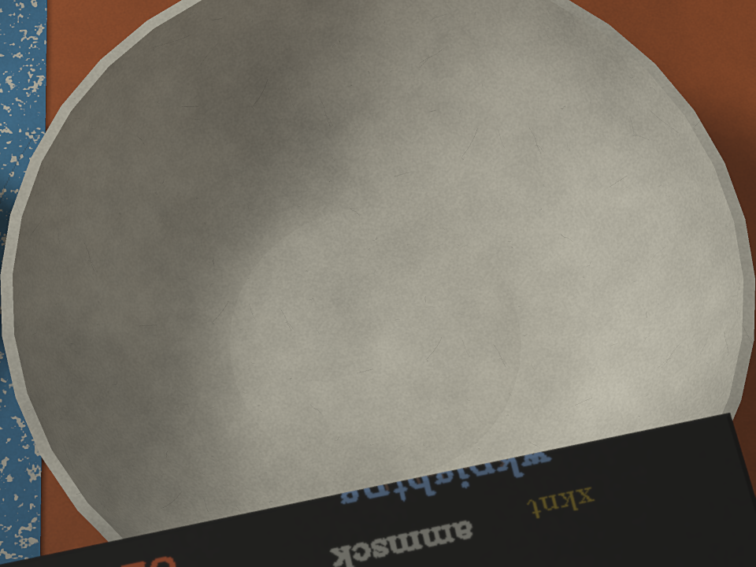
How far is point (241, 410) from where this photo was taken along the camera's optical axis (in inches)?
22.97

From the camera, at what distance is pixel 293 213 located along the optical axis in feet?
1.99

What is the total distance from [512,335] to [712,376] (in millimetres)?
64

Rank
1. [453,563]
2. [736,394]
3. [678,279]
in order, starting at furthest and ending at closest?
[678,279] → [736,394] → [453,563]

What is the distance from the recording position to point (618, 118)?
587 millimetres

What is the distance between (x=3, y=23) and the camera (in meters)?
0.63

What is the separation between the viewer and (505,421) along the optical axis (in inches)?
22.98

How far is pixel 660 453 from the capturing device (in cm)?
27.5

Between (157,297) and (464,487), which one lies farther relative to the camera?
(157,297)

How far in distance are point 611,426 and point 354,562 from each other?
30.9cm

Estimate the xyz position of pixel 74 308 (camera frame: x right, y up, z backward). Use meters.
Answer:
(-0.079, -0.006, -0.570)

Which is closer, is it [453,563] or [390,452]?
[453,563]

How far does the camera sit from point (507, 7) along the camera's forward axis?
1.930 feet

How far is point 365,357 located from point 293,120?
0.07 m

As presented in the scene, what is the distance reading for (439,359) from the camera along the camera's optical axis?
59.0 centimetres

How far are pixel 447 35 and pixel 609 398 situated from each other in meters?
0.11

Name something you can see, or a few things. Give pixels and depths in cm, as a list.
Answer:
- bowl [363,254]: 60.2 cm

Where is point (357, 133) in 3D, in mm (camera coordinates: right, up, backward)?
(-6, 42, -609)
